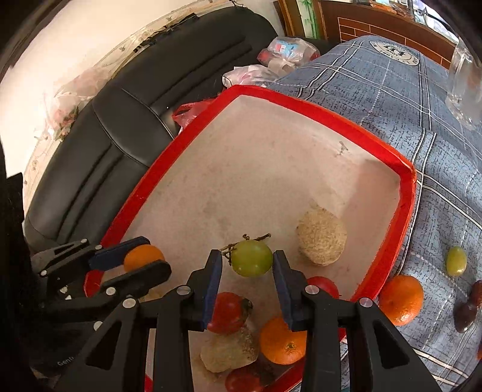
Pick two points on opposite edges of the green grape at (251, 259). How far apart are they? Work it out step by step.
Physical span: about 2.4 cm
Opposite edges: (251, 239), (251, 276)
Apparent span = 276 - 239 = 37 px
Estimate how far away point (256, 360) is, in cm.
10.1
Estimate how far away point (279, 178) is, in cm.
15.4
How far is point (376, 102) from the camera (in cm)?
16.6
